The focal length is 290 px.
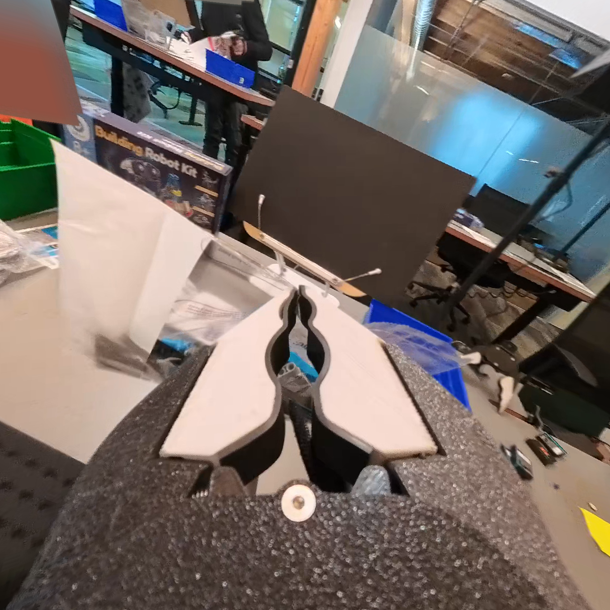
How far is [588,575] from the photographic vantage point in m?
0.444

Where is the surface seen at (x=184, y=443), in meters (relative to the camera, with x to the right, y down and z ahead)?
(-0.027, 0.032, 0.064)

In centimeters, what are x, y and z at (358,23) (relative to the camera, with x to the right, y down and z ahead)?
(53.8, -284.0, 310.4)

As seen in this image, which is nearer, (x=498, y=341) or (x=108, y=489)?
(x=108, y=489)

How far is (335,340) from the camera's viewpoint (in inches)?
3.80

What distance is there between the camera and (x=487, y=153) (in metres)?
3.375

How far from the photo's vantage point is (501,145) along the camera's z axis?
10.874 ft

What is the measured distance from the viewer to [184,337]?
1.485 feet

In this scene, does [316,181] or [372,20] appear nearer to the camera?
[316,181]

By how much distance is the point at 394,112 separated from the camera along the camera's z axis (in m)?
3.459

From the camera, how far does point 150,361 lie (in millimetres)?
416

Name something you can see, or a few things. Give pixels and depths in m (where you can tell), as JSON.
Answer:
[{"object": "clear packet", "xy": [215, 310]}, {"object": "dark box", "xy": [166, 183], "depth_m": 0.620}]

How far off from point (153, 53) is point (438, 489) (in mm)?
2343

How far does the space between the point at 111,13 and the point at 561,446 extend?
9.944ft

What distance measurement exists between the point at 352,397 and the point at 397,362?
0.068ft

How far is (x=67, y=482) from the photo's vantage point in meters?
0.282

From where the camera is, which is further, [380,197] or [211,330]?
[380,197]

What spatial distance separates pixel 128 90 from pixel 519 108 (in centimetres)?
373.7
